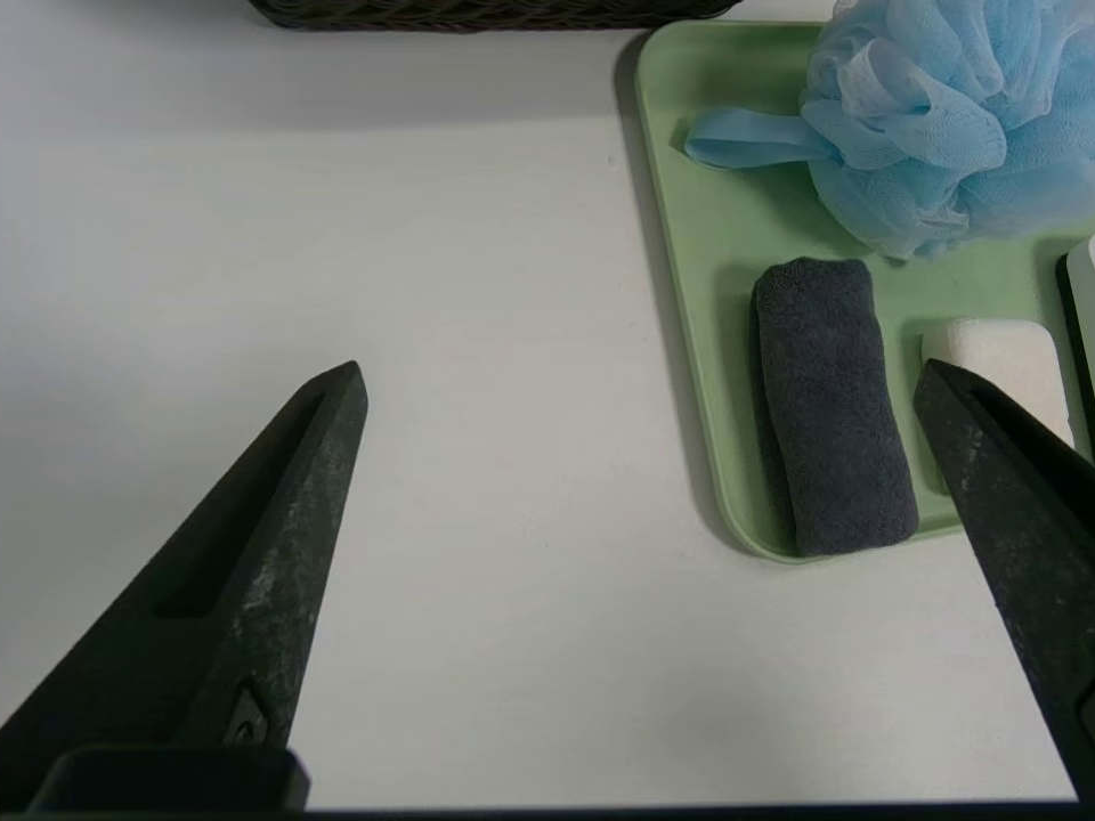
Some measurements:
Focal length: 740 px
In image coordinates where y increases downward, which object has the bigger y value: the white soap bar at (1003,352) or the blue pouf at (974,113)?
the white soap bar
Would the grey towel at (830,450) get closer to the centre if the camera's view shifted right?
yes
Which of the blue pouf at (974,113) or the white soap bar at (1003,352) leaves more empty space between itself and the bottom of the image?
the blue pouf
